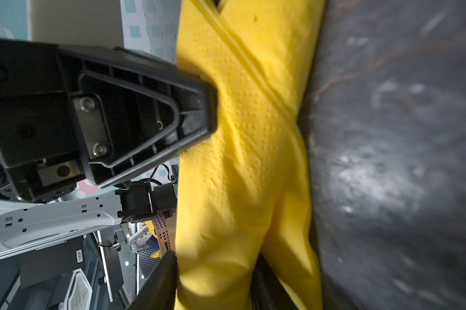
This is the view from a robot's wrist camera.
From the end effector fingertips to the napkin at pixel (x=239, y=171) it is 6.0cm.
